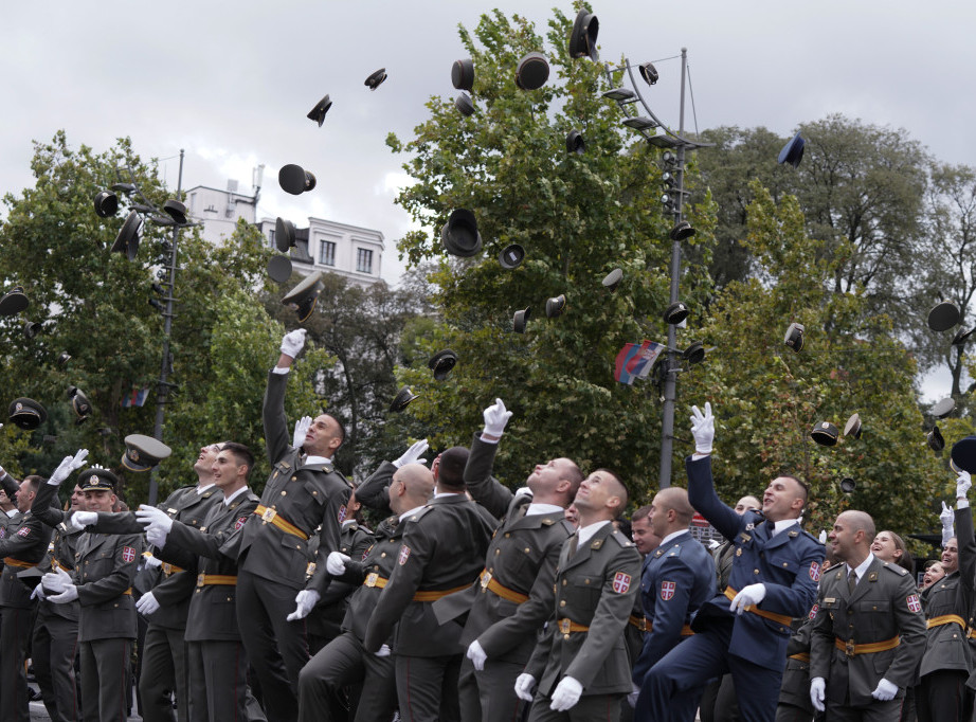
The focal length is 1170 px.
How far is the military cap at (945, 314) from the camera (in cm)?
1044.5
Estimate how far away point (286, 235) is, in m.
11.336
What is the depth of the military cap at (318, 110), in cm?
1187.5
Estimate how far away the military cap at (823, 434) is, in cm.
1155.5
